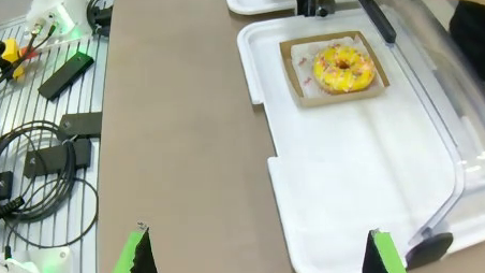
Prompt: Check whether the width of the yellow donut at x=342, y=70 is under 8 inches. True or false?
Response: True

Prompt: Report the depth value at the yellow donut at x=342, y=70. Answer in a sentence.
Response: The yellow donut at x=342, y=70 lies at roughly 22.7 inches from the camera.

